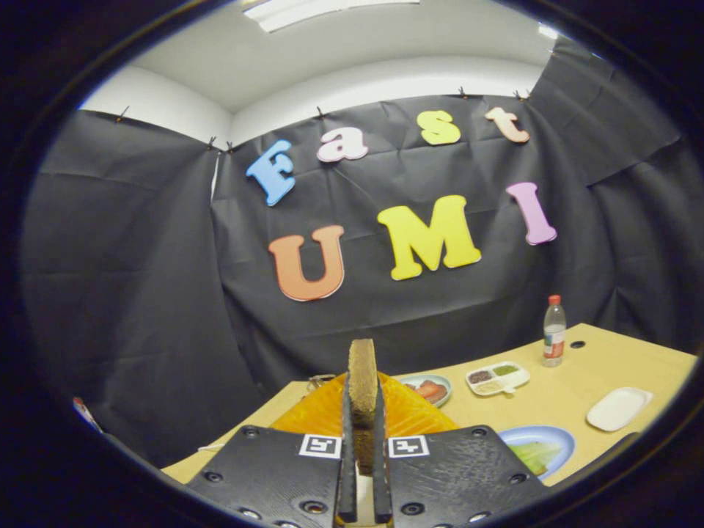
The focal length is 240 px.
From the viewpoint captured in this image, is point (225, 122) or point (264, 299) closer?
point (264, 299)

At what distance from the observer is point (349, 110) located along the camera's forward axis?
3.128ft

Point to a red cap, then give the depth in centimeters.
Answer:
[555,301], 43.1 centimeters

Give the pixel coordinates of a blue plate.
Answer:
[554,436]

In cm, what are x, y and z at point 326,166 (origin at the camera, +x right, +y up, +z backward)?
(-11.9, 49.0, -95.0)

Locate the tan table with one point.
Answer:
(578,396)

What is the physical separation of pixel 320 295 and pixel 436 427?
0.835m

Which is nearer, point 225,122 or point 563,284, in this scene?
point 563,284

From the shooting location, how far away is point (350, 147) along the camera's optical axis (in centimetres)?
93.6

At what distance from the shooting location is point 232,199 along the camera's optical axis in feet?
3.129

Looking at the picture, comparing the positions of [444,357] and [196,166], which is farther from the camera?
[196,166]

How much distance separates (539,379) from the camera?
15.04 inches

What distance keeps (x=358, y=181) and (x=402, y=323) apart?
66.2cm

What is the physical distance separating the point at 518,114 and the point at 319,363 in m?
1.708

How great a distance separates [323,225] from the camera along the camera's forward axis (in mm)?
932

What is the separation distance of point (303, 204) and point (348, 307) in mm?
515

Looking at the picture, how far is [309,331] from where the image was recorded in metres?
0.866

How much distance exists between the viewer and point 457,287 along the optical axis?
0.804m

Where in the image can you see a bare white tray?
(619, 408)

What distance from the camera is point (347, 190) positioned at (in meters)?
0.927

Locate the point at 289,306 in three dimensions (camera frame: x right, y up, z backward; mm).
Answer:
(-248, -187, -892)

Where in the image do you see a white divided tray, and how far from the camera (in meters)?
[498,378], 0.468 meters

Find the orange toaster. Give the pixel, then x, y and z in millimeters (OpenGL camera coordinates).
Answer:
[402, 414], at (21, -78, -83)
